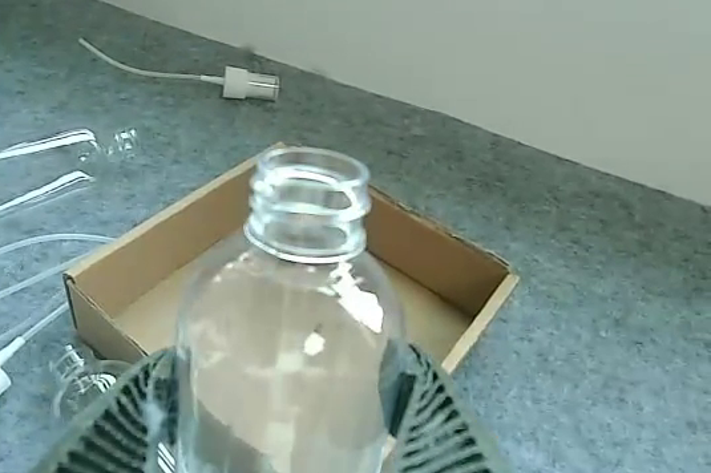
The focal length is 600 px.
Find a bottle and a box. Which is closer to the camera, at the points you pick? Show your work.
Bottle: pixel (290, 327), depth ≈ 10.9 cm
Box: pixel (124, 290), depth ≈ 29.1 cm
Comparison: 10.9 < 29.1
Closer: bottle
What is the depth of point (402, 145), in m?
0.438
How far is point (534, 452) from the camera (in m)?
0.275
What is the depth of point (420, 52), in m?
0.455
